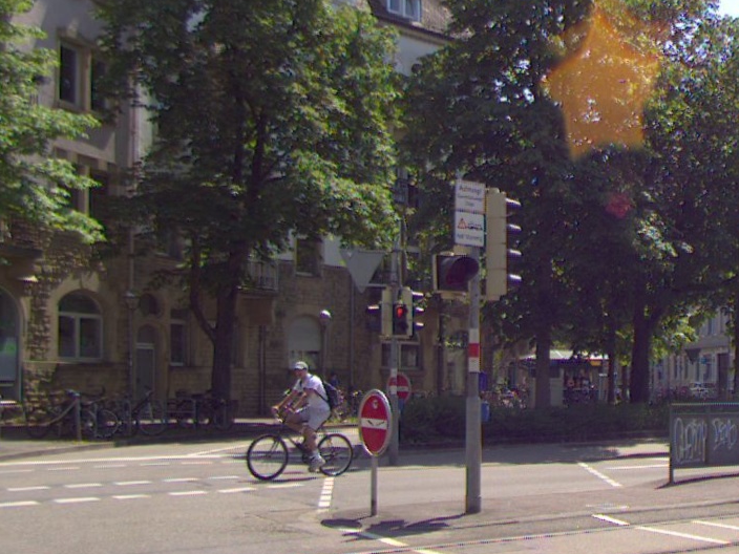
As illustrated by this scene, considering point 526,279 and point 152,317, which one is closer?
point 526,279

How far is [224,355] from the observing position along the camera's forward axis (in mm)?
32810

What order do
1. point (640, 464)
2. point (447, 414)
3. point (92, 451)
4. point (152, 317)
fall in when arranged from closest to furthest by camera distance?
point (640, 464), point (92, 451), point (447, 414), point (152, 317)

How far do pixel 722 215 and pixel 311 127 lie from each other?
38.0 feet

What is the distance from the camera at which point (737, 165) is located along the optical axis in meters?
26.4

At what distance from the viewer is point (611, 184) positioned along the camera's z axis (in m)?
23.0

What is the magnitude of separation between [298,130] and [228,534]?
22494 mm

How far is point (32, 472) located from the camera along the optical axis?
1613 cm

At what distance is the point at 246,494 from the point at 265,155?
24.1m

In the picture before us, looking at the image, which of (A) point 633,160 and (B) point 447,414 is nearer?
(B) point 447,414

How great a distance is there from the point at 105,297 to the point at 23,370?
3.83m

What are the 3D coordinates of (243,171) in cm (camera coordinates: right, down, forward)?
(-367, -306, 3343)

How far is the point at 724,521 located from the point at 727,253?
2044cm

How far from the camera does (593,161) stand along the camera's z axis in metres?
23.2

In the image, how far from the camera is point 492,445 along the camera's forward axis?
2054 centimetres

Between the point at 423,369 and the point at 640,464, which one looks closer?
the point at 640,464

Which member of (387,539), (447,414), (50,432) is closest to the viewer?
(387,539)

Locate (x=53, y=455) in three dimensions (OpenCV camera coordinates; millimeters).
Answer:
(-5365, 3034, 19252)

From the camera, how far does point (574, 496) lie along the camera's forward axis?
1109cm

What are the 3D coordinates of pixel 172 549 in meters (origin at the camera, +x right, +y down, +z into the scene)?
(-1.56, 2.14, 8.79)

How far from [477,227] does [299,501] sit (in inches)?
147

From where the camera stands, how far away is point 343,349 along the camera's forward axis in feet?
139

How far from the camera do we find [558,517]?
32.5 feet
